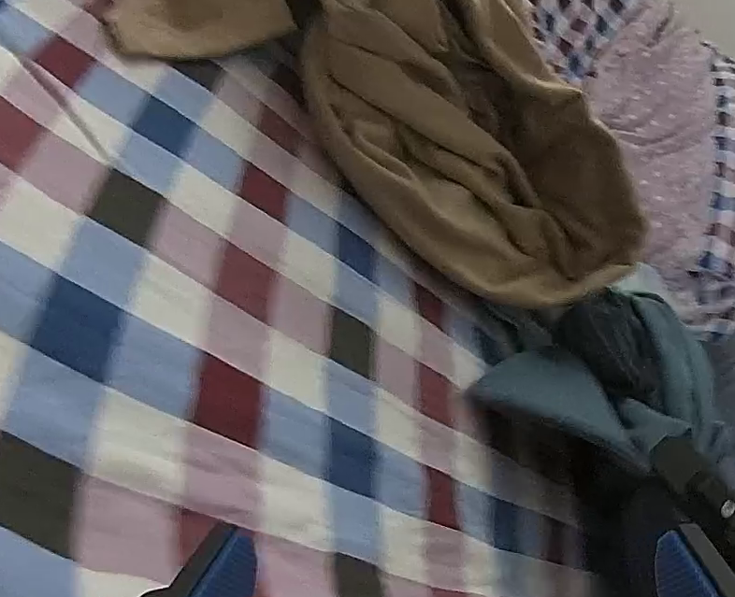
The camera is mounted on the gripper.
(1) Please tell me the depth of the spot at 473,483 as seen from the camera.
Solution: About 9.4in from the camera.
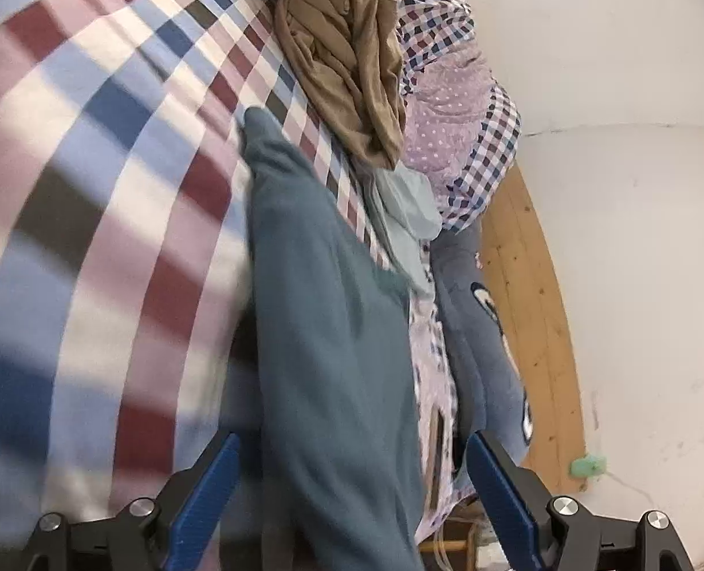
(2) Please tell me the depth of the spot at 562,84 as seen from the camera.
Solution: About 45.6in from the camera.
